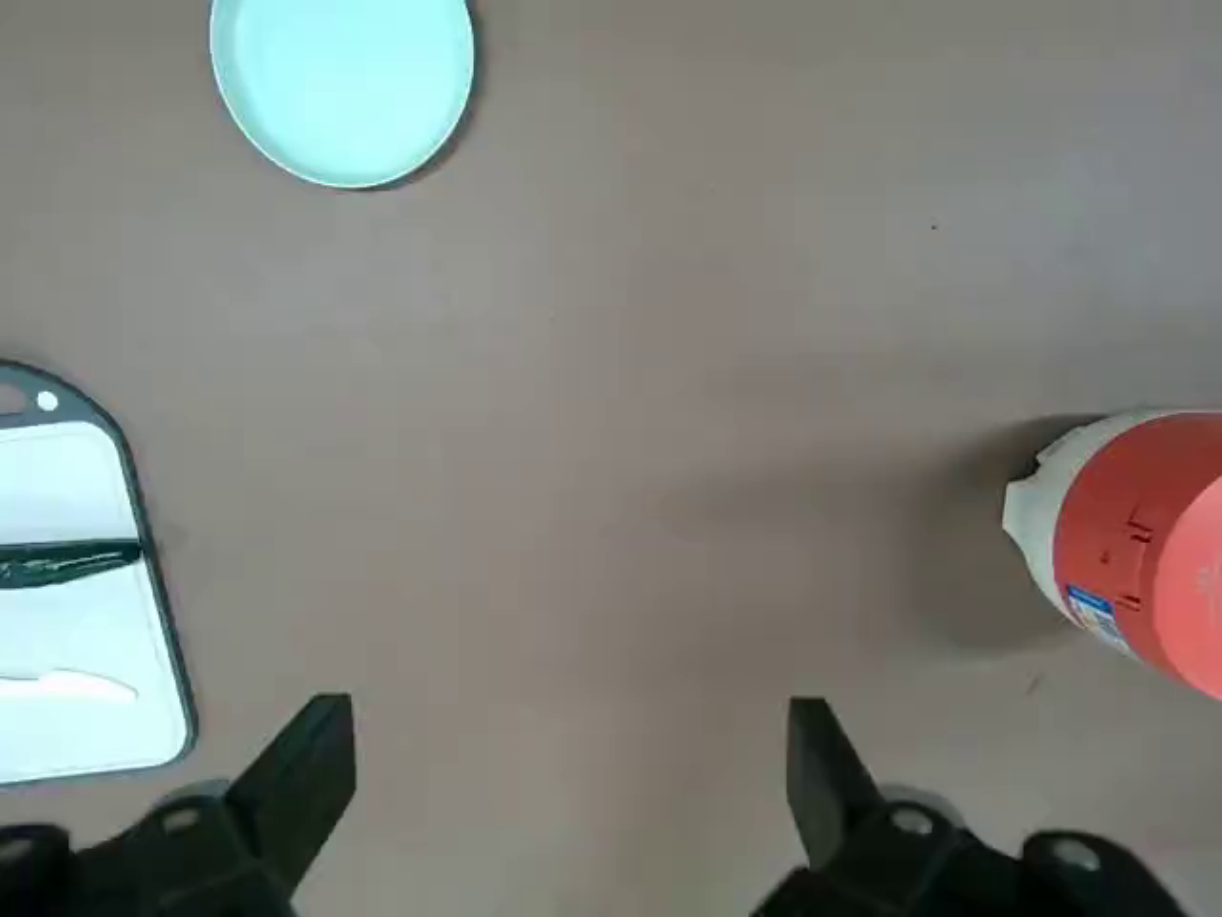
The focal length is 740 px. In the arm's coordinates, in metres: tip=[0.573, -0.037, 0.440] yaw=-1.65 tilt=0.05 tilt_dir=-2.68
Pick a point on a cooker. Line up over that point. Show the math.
Cooker: at (1135, 556)
Where the gripper would land: (599, 444)
Gap right in the picture ~ 0.323 m
Gap up in the picture ~ -0.052 m
Picture right, in the arm's axes = (cos(yaw), sin(yaw)) = (cos(-1.65), sin(-1.65)) = (-0.079, -0.997)
Picture up, in the arm's axes = (-sin(yaw), cos(yaw)) = (0.997, -0.079)
Move = gap right * picture right + gap up * picture up = 0.323 * (-0.079, -0.997) + (-0.052) * (0.997, -0.079) = (-0.077, -0.318) m
Target = tip + move = (0.573, -0.037) + (-0.077, -0.318) = (0.496, -0.355) m
Distance to move = sqrt((-0.077)**2 + (-0.318)**2) = 0.327 m
Lined up before the move (within 0.02 m)? 0.327 >= 0.02, so no
